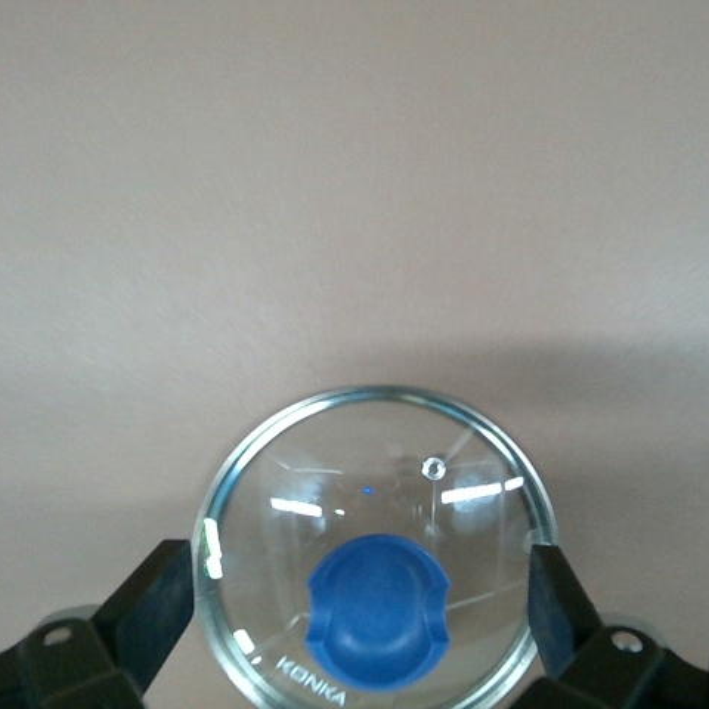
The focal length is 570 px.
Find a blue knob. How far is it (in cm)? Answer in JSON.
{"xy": [375, 612], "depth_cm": 22.1}
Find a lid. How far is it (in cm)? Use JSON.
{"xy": [371, 548], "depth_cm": 22.3}
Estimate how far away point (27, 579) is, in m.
0.270
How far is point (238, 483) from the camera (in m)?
0.274
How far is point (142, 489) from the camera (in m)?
0.272
